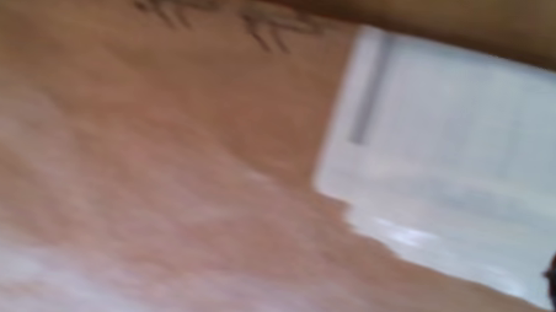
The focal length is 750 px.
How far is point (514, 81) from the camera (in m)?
0.15
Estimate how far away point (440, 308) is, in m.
0.16
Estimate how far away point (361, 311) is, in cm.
16.2
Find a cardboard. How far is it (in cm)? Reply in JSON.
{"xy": [128, 247], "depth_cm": 17.4}
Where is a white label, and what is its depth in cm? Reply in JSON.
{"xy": [459, 149], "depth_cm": 14.9}
